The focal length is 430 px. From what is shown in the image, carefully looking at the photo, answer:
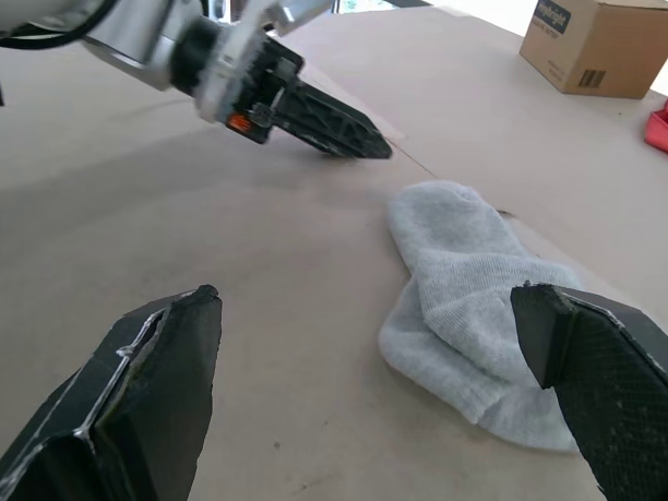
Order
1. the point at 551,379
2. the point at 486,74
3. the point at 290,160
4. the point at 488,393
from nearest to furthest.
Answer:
the point at 551,379
the point at 488,393
the point at 290,160
the point at 486,74

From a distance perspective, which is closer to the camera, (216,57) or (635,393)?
(635,393)

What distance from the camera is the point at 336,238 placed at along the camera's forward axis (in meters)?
0.27

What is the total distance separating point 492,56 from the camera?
1.835ft

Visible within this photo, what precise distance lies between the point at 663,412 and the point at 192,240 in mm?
244

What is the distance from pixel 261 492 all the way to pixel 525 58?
23.67 inches

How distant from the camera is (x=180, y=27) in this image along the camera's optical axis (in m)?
0.26

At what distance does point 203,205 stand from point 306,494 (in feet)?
0.63

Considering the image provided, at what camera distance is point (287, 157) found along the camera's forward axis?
1.104 ft

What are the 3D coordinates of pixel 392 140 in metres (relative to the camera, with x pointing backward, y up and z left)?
(-0.367, 0.094, -0.050)

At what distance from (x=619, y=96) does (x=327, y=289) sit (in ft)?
1.50

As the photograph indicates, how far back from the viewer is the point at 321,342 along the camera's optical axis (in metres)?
0.21

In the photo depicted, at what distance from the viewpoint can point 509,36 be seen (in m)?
0.64

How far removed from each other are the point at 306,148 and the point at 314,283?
5.74 inches

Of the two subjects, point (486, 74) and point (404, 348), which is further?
point (486, 74)

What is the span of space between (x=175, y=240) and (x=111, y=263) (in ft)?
0.12

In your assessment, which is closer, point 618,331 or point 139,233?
point 618,331

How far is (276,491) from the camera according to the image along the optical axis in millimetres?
162

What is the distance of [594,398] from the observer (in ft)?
0.25

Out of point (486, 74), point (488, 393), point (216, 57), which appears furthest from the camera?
point (486, 74)

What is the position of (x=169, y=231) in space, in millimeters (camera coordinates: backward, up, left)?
(-266, 12, 103)

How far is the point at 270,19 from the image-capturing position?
0.27 meters

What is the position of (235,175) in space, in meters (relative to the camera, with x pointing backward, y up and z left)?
(-0.315, 0.056, 0.073)
